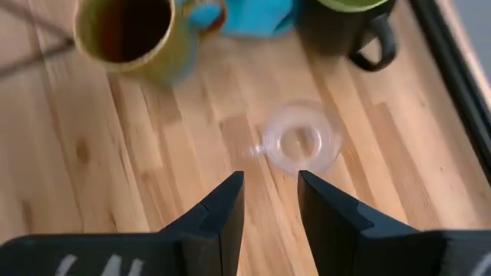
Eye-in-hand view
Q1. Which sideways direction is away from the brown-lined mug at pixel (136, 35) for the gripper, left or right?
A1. right

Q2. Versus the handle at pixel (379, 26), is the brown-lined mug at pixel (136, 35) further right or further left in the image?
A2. left

